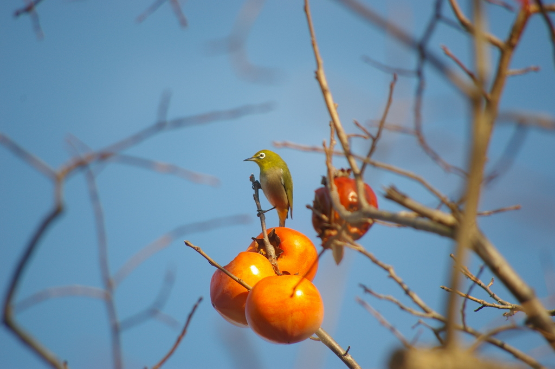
If I'm looking through this camera, how far away is the ripe persimmon at <333, 214>? Round it. Tell me briefly.
Looks like 59 centimeters.

how far away is the surface at <218, 287> from the camera in this shot
Round it. Tell me briefly.
Close to 59 centimeters.

From this vantage point, how far off is the surface at <245, 279>? Round it. Tell me briefly.
58 centimeters.

What's the camera's distance to the surface at <274, 241>? Round it. Tell me briefly.
Maybe 66 centimeters.

Find the depth of the surface at <278, 246>. Round it. Answer in a sentence.
It's roughly 65 centimeters from the lens.

What distance separates the ripe persimmon at <333, 214> from the surface at <218, 287>? Round it. Answer in a sentence.
The distance is about 12 centimeters.

Checking: how far is the surface at <274, 241> from the surface at <245, 279>? Round it. Tell me briefly.
Roughly 8 centimeters in a straight line.

